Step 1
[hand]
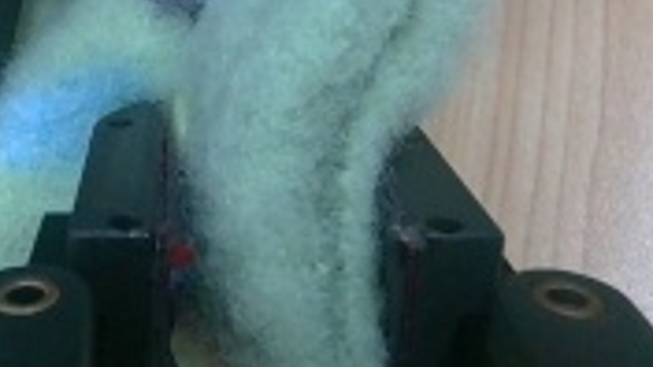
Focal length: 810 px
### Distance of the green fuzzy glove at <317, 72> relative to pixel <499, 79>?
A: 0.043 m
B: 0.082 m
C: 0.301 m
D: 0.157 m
B

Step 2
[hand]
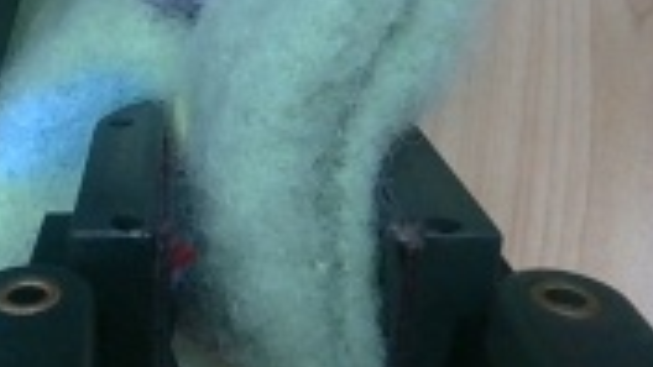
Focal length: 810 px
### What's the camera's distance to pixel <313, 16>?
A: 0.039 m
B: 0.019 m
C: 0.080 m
C

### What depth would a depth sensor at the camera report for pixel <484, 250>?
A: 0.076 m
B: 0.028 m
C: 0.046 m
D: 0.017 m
A

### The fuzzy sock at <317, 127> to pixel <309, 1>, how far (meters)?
0.013 m

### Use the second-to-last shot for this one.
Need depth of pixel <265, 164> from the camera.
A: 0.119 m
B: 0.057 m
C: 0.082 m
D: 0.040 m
C

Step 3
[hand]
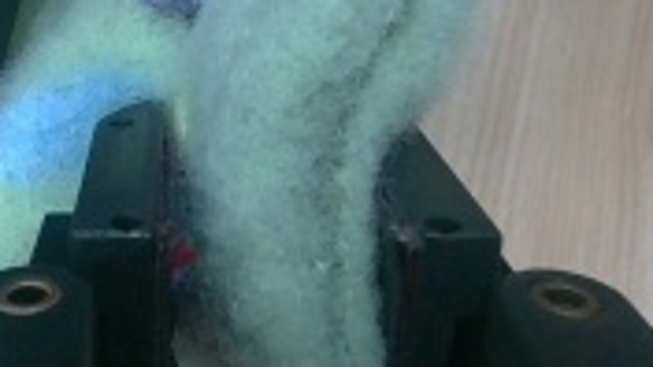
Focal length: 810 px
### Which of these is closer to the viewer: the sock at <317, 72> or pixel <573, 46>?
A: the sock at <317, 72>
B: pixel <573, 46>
A

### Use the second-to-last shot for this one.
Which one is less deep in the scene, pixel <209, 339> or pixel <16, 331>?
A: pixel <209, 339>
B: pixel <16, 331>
B

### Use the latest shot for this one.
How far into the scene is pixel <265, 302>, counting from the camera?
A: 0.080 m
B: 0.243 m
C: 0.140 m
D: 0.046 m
A

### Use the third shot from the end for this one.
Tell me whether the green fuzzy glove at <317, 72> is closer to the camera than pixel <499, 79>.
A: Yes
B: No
A

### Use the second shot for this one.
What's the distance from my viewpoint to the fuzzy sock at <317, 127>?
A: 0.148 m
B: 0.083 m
B

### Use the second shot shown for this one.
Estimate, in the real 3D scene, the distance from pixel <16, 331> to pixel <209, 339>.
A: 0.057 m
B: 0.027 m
B

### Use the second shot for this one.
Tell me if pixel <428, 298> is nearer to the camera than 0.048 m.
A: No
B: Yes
A

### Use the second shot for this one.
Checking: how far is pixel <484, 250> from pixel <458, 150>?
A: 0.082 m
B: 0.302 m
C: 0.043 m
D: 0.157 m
D

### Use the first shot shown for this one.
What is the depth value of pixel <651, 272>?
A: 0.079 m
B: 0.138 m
B

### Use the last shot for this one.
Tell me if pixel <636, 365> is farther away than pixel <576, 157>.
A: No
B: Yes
A

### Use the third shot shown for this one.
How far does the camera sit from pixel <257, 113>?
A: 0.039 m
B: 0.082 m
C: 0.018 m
B

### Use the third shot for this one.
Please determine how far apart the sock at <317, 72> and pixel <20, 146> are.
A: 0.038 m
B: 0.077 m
A

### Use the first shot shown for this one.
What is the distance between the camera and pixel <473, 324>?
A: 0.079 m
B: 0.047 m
A

